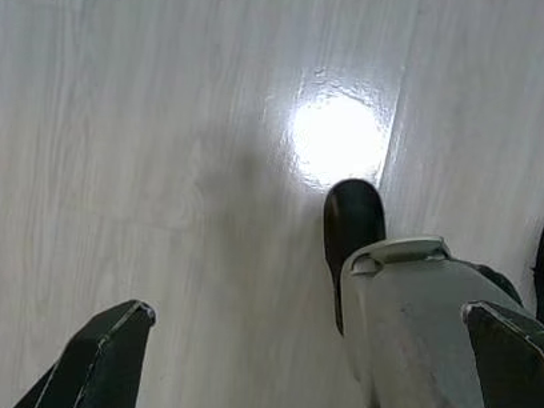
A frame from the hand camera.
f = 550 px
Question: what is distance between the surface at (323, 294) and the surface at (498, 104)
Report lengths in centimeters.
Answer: 29.4 cm.

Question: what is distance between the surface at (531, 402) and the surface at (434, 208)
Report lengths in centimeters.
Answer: 56.5 cm.

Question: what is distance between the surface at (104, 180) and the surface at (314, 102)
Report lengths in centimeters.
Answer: 26.2 cm.

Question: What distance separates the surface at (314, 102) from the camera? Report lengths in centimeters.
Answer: 62.4 cm.

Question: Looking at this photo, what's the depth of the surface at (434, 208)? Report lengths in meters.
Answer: 0.629 m.

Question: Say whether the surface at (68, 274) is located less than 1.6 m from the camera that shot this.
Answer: Yes.

